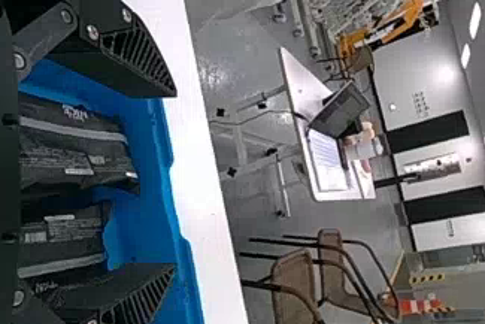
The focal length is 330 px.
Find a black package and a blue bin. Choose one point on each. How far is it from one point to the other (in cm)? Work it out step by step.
Black package: pixel (61, 247), depth ≈ 26.3 cm
Blue bin: pixel (145, 239), depth ≈ 33.8 cm
Gap in the image plane ≈ 3.6 cm
Depth gap = 33.8 − 26.3 = 7.5 cm
Straight-line distance = √(gap in the image plane² + depth gap²) = √(3.6² + 7.5²) = 8.3 cm
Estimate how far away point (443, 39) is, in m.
7.551
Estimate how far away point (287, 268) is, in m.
1.387
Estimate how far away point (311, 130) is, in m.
1.214
